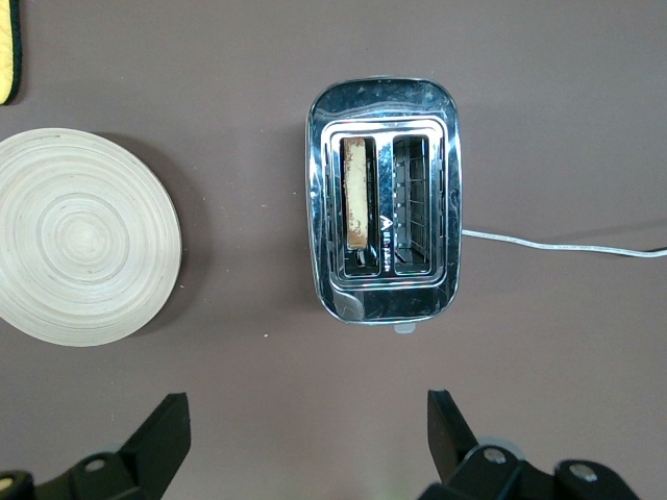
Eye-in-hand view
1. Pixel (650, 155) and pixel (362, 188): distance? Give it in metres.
0.469
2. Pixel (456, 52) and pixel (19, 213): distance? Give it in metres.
0.644
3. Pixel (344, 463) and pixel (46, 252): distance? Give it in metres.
0.554
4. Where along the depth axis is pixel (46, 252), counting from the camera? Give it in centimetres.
57.2
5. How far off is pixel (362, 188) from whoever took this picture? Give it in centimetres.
38.9
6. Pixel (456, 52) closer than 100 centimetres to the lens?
Yes
